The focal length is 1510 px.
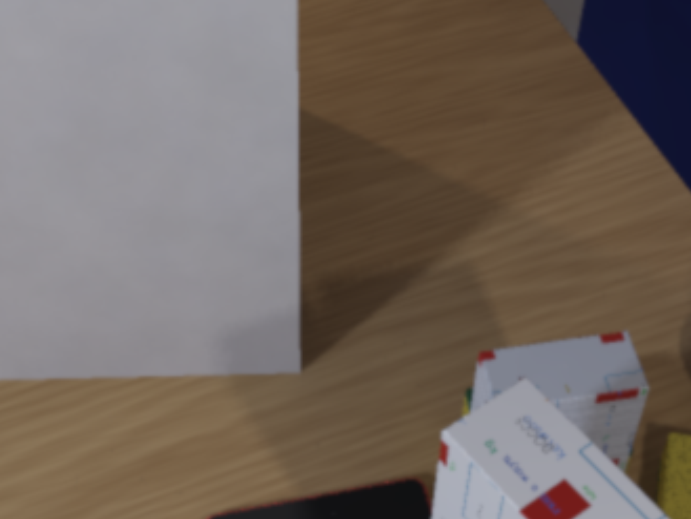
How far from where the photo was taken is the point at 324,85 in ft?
4.166

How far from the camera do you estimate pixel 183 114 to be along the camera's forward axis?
0.880 meters

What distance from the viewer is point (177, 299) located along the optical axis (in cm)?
100.9

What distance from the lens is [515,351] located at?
2.784ft

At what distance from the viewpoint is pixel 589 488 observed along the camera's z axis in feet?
2.335

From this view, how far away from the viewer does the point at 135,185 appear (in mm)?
924

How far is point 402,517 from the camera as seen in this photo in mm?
994

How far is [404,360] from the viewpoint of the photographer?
1.087m

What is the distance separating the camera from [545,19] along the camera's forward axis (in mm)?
1330
